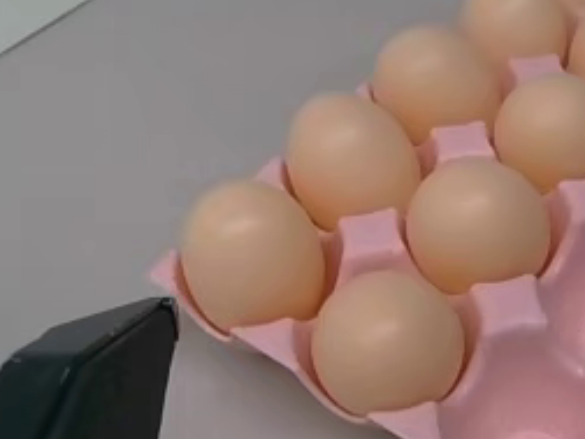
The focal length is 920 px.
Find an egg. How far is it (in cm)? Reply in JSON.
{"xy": [249, 242], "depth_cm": 23.2}
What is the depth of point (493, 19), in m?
0.306
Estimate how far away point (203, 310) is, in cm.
24.0
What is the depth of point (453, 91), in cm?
28.0
